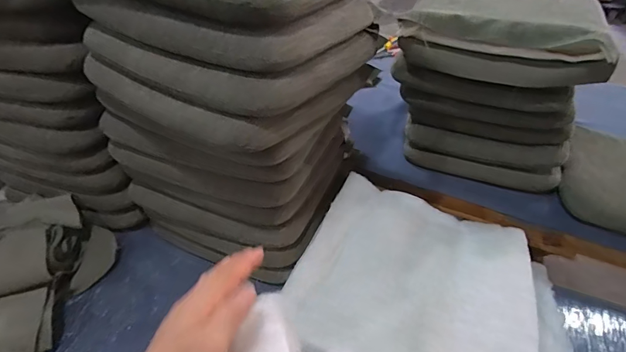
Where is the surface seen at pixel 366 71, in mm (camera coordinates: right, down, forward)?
(117, -224, 862)

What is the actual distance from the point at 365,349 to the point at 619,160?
1.025 metres

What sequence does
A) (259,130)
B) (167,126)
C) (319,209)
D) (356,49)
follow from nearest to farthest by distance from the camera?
(259,130) → (167,126) → (356,49) → (319,209)

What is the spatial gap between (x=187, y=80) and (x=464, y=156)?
2.559 feet

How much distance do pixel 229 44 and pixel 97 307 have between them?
2.301 ft

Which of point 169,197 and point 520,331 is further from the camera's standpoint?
point 169,197

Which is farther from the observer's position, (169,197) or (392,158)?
(392,158)

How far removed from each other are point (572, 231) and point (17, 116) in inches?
55.50

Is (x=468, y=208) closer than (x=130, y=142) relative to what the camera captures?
No

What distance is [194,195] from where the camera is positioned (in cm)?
92.5

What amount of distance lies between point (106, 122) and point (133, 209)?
269mm

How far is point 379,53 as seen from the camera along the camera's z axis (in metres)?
1.748

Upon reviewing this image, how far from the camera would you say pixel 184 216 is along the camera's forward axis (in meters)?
0.964

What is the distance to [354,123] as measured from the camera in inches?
51.68

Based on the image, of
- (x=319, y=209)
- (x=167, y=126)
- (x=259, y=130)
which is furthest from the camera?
(x=319, y=209)

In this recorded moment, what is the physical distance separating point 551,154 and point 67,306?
124.5cm

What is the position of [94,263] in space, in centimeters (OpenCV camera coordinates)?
(-52.5, 21.4, 100.7)

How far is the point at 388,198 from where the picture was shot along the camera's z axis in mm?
1100

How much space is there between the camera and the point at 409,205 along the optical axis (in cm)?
108.1

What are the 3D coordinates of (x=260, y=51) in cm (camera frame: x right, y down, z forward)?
(-7.5, -18.2, 60.0)

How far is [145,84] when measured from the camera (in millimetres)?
720

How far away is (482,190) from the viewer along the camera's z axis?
1.123 m

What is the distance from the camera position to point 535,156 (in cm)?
104.5
